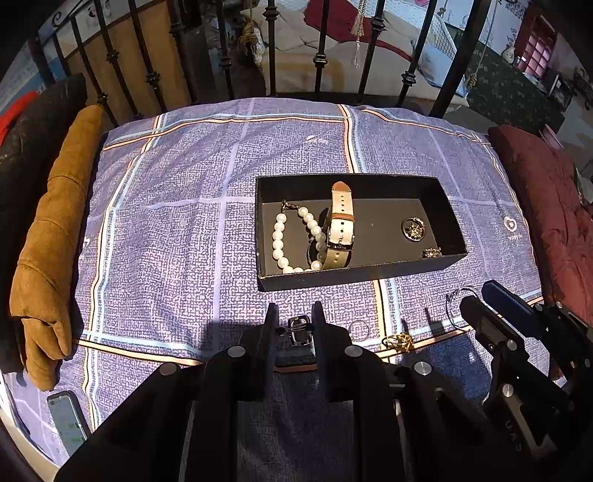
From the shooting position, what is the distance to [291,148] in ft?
0.863

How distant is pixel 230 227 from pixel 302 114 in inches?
8.52

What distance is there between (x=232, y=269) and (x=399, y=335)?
16.6cm

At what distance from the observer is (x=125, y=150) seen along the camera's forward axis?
26.7cm

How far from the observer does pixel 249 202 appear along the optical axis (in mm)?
234

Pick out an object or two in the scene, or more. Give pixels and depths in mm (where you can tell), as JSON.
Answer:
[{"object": "purple plaid cloth", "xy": [167, 223], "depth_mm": 217}, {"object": "gold ring", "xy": [398, 341]}, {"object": "black box", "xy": [352, 276], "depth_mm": 186}, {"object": "thin silver ring", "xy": [358, 330]}, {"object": "small silver clasp", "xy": [298, 330], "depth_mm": 126}]

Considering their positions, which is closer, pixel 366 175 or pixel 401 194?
pixel 366 175

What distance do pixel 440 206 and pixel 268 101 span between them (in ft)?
1.009

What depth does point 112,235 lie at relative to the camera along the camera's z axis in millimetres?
205

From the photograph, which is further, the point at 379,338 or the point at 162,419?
the point at 379,338

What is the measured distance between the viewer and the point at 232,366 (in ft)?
0.217

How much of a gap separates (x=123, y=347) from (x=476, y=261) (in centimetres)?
40.1

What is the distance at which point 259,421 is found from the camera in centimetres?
14.2

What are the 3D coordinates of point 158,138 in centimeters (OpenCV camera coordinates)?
(-21.4, -17.1, 27.4)

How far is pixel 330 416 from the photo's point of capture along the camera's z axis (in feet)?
0.487

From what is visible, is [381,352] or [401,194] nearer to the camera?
[381,352]

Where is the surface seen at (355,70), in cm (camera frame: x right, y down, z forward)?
(25.8, -78.1, 74.2)

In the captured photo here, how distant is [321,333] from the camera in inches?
3.50
